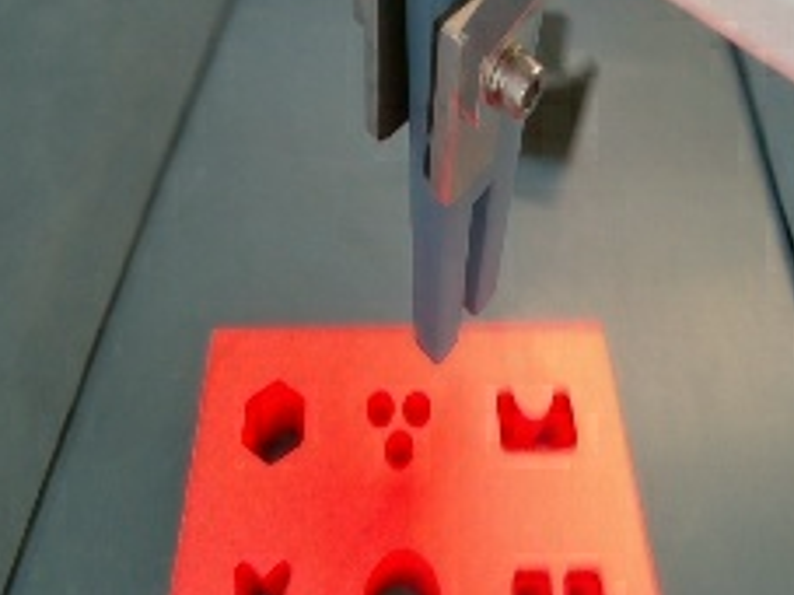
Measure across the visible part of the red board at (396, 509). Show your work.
True size ~ 22.7 cm
Endpoints: (187, 509), (638, 509)
Size in the image = 638 - 187 = 451 px
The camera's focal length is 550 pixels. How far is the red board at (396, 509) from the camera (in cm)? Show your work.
Depth = focal length * true size / size in the image = 550 * 22.7 / 451 = 27.7 cm
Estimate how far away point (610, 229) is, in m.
0.42
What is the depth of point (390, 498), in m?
0.28
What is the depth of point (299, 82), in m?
0.49
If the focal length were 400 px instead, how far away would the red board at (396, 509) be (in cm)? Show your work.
Depth = focal length * true size / size in the image = 400 * 22.7 / 451 = 20.1 cm
